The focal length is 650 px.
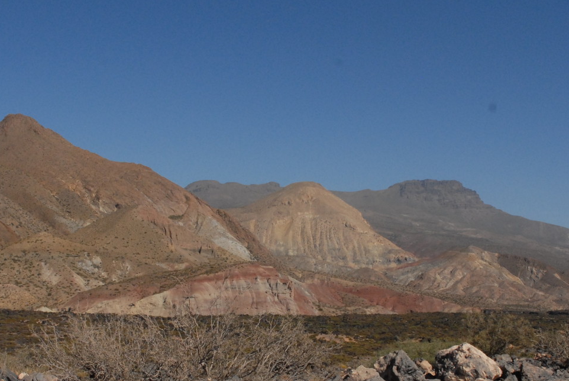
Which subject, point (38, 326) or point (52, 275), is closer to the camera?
point (38, 326)

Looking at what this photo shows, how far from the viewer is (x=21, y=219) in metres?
77.8

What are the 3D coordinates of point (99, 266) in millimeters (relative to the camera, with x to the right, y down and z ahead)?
(-15688, 6498, 54961)

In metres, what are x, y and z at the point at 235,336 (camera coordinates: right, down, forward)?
(-1.05, 3.15, 13.79)

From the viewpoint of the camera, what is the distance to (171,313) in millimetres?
41313

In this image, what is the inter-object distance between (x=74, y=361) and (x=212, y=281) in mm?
35993

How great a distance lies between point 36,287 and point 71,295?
116 inches

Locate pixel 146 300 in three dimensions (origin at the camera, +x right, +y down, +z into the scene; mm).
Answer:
(-9284, 7456, 43434)

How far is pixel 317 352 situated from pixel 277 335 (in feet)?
3.19

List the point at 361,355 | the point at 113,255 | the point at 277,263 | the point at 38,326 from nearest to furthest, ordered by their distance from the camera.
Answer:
the point at 361,355
the point at 38,326
the point at 113,255
the point at 277,263

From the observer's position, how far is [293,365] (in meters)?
12.9

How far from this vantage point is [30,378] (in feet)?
32.3

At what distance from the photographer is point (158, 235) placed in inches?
2625

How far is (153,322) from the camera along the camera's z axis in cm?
1339

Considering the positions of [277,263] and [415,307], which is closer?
[415,307]

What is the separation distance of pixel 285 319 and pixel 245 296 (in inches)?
1269

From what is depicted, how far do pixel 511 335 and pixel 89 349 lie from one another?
1472 cm

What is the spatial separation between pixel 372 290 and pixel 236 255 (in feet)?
72.9

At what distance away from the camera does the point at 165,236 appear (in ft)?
224

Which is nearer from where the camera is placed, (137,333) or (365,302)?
(137,333)

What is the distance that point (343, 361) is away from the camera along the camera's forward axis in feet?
70.8

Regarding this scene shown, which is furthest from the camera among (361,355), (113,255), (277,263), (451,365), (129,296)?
(277,263)

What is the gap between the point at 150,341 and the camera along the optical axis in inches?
448
